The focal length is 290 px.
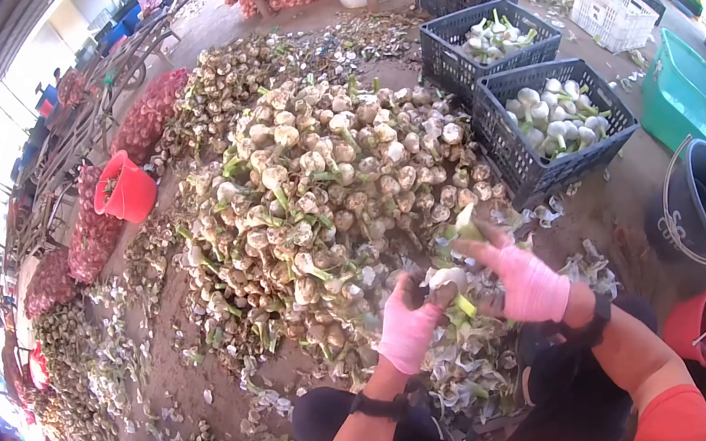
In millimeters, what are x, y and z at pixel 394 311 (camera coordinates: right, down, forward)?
(48, 107, 322)

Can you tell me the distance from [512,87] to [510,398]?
838 millimetres

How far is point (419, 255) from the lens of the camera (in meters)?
0.734

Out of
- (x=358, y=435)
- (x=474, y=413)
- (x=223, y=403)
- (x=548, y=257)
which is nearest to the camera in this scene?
(x=358, y=435)

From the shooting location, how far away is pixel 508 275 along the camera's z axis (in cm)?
27.9

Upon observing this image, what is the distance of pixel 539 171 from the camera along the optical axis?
508mm

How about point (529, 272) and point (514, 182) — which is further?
point (514, 182)

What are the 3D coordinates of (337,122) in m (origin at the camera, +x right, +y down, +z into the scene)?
(-0.042, -0.248, 0.694)

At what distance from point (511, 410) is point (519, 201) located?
1.830ft

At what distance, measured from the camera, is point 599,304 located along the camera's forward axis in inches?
8.70

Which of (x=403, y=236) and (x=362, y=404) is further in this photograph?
(x=403, y=236)

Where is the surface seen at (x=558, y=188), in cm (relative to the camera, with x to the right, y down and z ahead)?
(58.6, -9.5, 66.5)

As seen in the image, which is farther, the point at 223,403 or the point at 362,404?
the point at 223,403

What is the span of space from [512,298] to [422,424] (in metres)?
0.396

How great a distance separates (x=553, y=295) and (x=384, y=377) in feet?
0.689

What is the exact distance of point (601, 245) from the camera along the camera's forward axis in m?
0.593

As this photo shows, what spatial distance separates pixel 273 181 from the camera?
640mm

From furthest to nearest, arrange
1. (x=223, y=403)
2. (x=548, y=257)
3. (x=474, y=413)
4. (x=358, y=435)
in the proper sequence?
(x=223, y=403), (x=548, y=257), (x=474, y=413), (x=358, y=435)

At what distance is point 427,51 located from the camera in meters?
0.806

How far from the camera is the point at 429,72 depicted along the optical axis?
89.3 centimetres

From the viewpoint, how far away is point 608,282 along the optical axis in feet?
1.733

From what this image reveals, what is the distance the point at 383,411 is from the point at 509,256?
0.736ft

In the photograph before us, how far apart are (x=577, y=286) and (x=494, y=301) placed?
104mm
